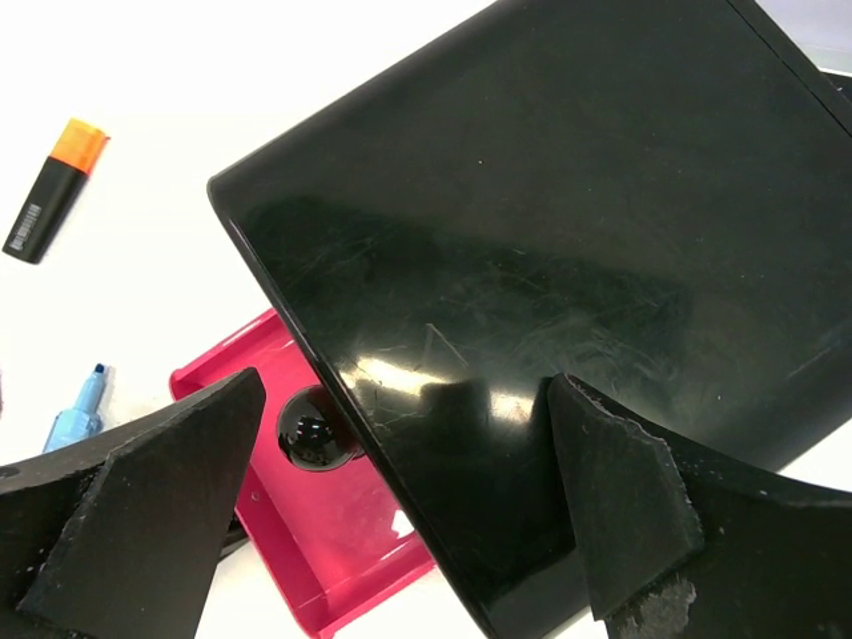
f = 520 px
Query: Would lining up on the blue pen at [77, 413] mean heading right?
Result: no
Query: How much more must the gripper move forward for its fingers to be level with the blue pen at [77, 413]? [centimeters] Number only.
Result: 8.2
